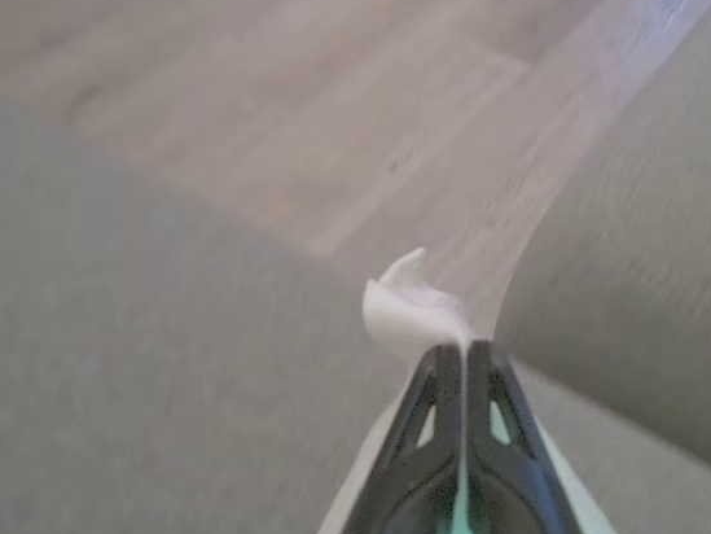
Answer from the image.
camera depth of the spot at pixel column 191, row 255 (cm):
29.2
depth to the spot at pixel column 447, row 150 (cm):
87.6
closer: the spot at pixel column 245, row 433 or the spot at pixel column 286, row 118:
spot at pixel column 245, row 433
